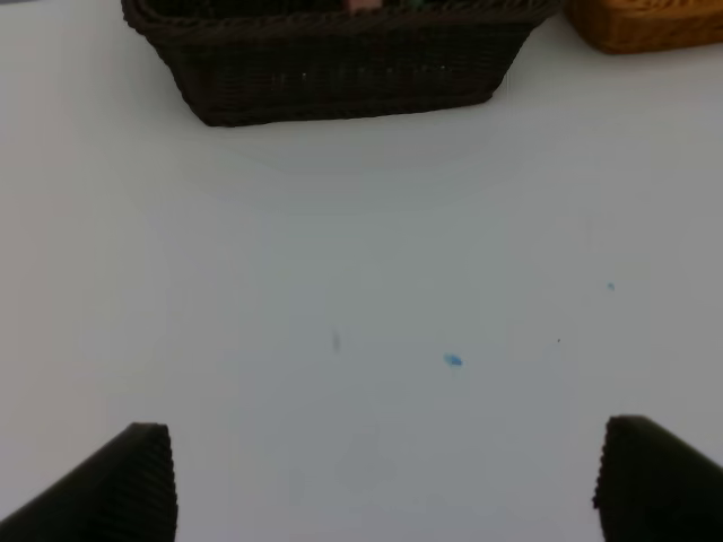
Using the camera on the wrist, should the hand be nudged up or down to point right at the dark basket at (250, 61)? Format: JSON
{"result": "up"}
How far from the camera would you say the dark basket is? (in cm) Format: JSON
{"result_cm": 45.5}
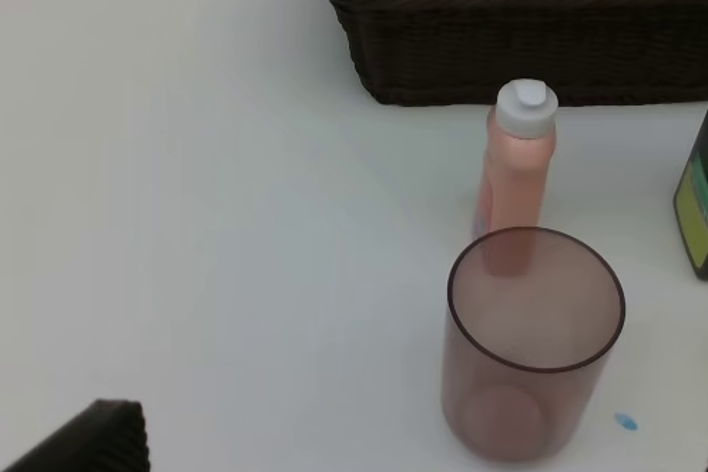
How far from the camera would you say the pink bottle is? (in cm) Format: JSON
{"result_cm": 39.2}
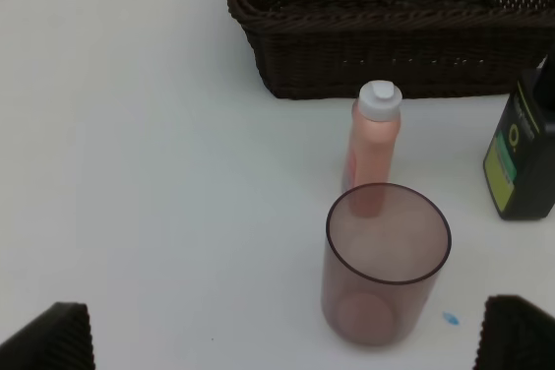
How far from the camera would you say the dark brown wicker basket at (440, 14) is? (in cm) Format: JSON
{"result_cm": 45.7}
